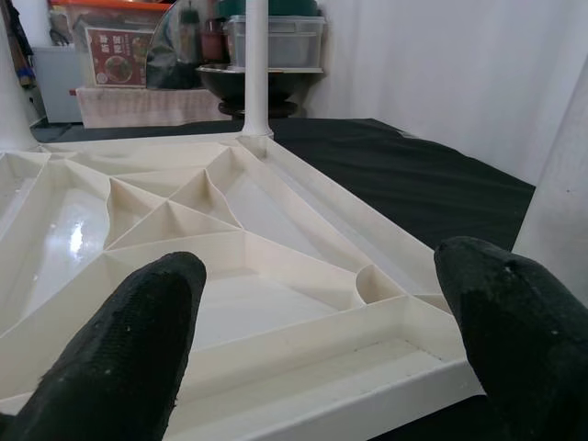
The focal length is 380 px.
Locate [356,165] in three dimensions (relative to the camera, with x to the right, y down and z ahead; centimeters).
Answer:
(9.0, -8.8, 57.3)

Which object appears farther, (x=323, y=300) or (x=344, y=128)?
(x=344, y=128)

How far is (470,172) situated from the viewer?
0.562m

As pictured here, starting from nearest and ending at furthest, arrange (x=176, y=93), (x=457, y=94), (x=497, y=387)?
(x=497, y=387) < (x=457, y=94) < (x=176, y=93)

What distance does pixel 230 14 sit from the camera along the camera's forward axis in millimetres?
1019

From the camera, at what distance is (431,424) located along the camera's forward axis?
0.186m

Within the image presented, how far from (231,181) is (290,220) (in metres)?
0.142

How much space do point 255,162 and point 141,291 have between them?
0.412 metres

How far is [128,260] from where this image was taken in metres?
0.237

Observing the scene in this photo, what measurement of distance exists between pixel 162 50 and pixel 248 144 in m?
0.827

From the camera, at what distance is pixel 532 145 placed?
520 mm

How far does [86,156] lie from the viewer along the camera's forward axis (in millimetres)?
455

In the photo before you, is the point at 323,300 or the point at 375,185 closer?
the point at 323,300

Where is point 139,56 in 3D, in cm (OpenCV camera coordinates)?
(-49.1, -52.1, 116.9)

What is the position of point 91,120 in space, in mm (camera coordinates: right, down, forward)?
(-625, -314, 1144)

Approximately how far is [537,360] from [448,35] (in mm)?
715

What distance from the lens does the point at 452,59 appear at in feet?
2.122

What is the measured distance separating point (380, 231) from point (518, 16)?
16.76 inches

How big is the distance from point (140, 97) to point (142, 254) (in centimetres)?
109.8

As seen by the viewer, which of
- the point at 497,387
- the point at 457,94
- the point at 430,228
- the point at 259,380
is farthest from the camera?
the point at 457,94

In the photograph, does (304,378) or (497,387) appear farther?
(304,378)

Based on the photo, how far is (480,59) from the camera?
58.7cm

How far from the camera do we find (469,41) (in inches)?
23.88
